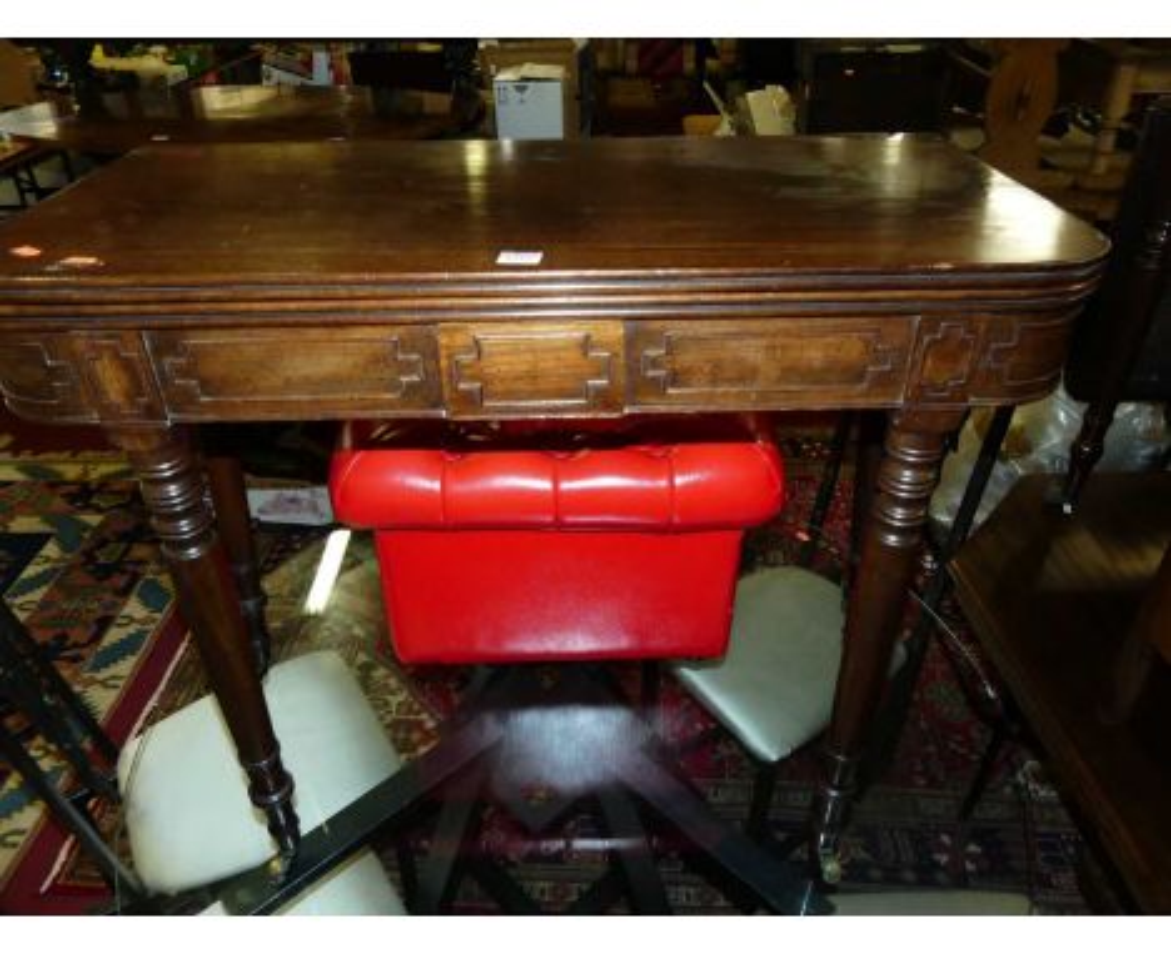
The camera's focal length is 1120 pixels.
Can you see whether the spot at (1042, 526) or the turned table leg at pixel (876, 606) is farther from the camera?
the spot at (1042, 526)
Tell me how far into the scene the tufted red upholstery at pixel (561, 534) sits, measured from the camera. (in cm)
122.6 cm
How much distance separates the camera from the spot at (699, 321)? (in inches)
39.3 in
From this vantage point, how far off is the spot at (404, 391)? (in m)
1.024 m
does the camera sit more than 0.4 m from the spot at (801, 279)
yes
